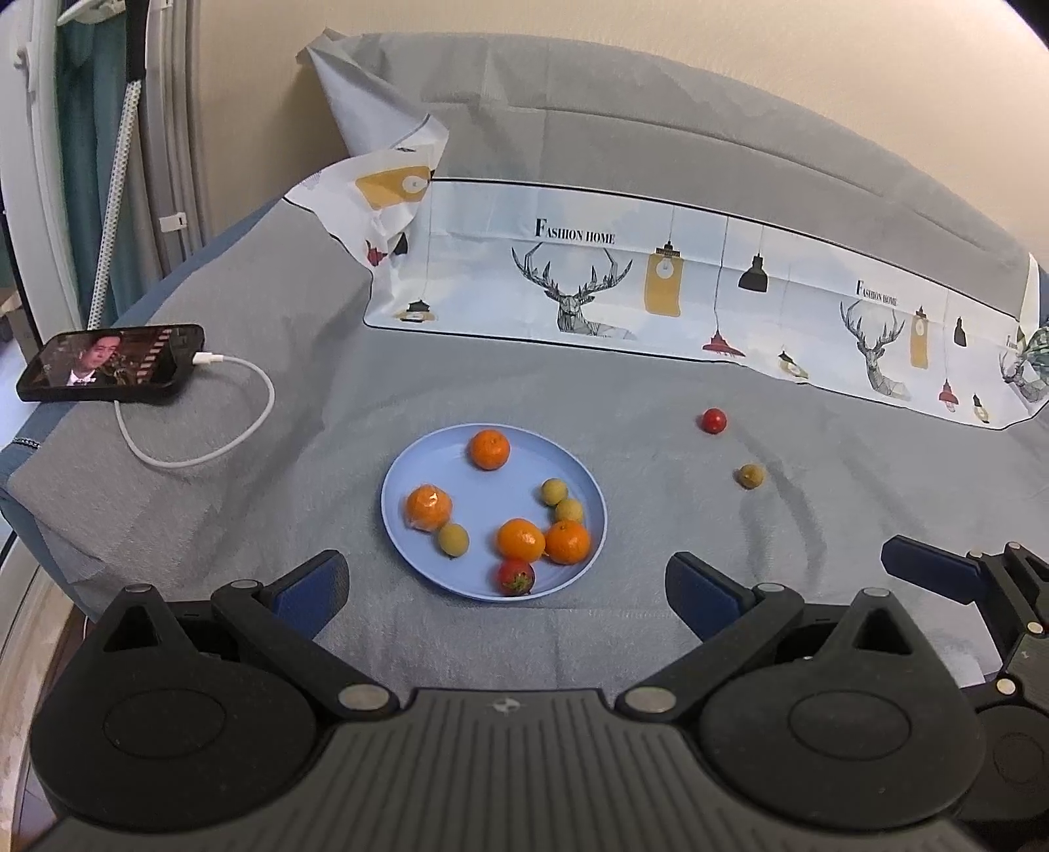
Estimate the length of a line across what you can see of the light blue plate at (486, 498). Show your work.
Actual size: about 19.6 cm
Edges: (381, 506), (605, 519)
Size in the image = sqrt((605 - 381)^2 + (519 - 506)^2) = 224 px
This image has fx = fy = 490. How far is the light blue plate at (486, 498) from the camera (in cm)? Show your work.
Depth = focal length * actual size / size in the image = 490 * 19.6 / 224 = 42.9 cm
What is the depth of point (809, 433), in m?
0.591
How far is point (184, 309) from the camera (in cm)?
32.5
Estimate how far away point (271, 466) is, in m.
0.367
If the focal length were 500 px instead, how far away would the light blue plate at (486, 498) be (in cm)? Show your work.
Depth = focal length * actual size / size in the image = 500 * 19.6 / 224 = 43.8 cm
